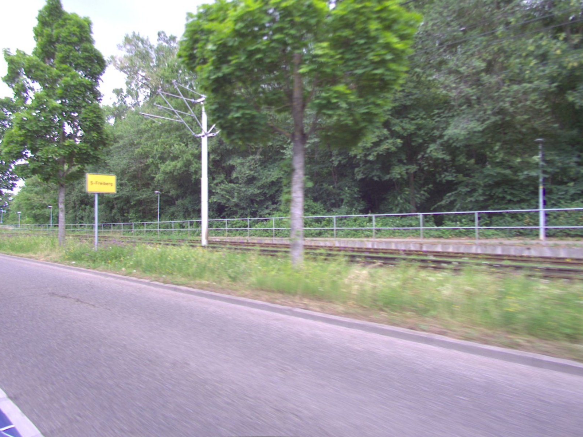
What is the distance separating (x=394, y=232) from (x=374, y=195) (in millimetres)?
7832

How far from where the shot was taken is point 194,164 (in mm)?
26583

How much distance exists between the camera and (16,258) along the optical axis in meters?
14.3

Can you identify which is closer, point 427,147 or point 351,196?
point 427,147

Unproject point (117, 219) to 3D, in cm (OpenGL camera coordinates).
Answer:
(-1958, -8, -3949)

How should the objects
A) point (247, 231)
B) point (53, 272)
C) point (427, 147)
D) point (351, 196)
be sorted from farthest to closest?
point (247, 231) > point (351, 196) > point (427, 147) > point (53, 272)

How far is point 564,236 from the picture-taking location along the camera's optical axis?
1573 centimetres

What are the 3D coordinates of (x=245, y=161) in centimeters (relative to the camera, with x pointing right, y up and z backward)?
(-335, 407, -2625)

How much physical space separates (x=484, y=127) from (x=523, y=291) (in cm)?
1113

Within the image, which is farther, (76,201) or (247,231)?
(76,201)

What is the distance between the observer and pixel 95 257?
1109 cm

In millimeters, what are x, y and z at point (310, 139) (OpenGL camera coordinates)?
(372, 1568, -7436)

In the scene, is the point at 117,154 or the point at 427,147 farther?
the point at 117,154

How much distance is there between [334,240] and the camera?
21327 mm

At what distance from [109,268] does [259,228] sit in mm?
15698

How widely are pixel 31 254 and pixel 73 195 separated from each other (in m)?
36.3

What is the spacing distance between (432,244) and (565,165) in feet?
21.4

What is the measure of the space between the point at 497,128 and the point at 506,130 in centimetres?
62

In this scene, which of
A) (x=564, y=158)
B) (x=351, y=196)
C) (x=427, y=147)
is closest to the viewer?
(x=564, y=158)

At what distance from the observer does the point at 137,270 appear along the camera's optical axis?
373 inches

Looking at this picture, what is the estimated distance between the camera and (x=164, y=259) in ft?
31.4

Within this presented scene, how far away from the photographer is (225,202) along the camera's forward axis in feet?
89.9

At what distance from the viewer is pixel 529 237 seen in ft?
54.4
